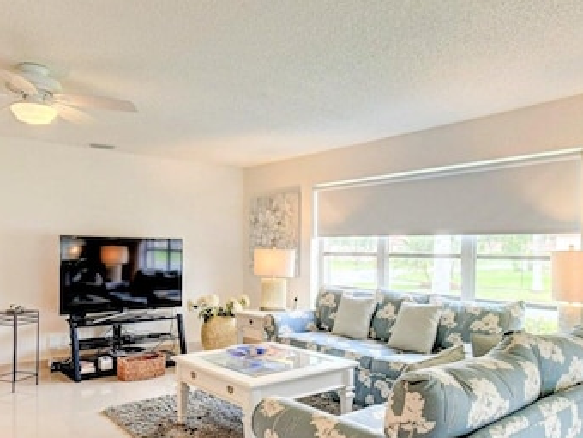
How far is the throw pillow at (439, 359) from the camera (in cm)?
214.3
